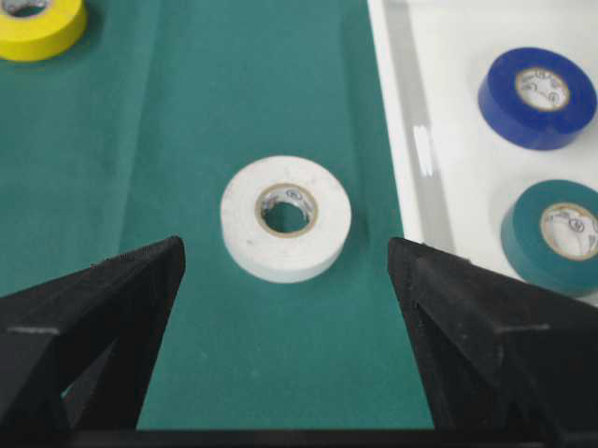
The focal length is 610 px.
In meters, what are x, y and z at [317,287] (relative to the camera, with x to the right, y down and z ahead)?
(0.012, 0.032, 0.342)

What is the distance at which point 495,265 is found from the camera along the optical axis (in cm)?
35.6

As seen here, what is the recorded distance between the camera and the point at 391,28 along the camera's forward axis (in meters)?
0.436

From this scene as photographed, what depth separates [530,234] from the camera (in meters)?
0.346

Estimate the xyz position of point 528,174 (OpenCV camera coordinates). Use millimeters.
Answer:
(149, -37, 388)

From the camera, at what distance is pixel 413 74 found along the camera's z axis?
418 mm

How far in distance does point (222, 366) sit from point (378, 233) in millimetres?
119

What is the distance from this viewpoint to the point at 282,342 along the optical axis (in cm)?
32.6

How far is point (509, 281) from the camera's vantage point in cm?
11.2

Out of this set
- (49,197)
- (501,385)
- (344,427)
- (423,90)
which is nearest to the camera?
(501,385)

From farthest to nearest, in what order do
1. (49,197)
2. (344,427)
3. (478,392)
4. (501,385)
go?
(49,197), (344,427), (478,392), (501,385)

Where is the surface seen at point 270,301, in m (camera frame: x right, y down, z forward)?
(-0.014, 0.038, 0.336)

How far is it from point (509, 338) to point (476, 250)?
0.284 metres

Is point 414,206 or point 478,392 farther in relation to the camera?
point 414,206

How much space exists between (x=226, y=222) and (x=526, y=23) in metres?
0.281

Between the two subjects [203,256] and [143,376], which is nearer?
[143,376]

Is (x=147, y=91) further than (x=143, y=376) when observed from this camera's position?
Yes

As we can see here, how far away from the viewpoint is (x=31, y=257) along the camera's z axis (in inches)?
13.26

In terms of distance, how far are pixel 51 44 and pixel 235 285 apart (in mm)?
205

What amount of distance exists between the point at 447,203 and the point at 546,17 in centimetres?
19.1

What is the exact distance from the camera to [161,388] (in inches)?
12.23

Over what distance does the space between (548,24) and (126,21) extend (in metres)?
0.307

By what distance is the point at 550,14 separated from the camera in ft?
1.498
